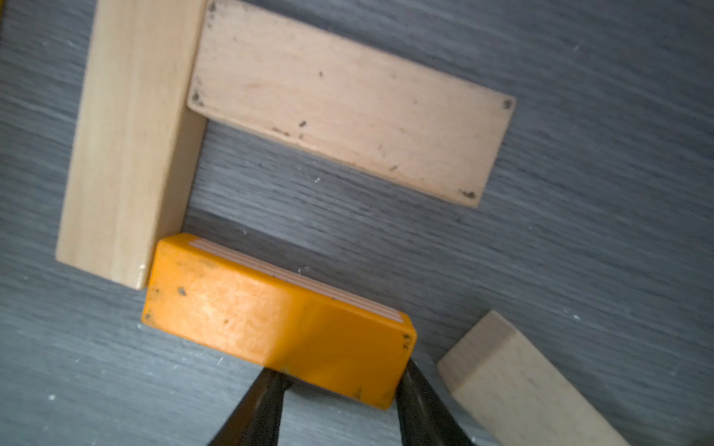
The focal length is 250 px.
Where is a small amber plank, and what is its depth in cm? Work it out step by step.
Position in the image: (227, 301)
Opposite edges: (151, 273), (405, 364)
Apparent size = √((405 - 151)² + (364 - 273)²) = 270 px
Actual size ≈ 8.5 cm
Depth = focal length × actual size / apparent size = 250 × 8.5 / 270 = 7.9 cm
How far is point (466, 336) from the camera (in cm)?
9.0
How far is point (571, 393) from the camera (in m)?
0.079
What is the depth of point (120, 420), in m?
0.102
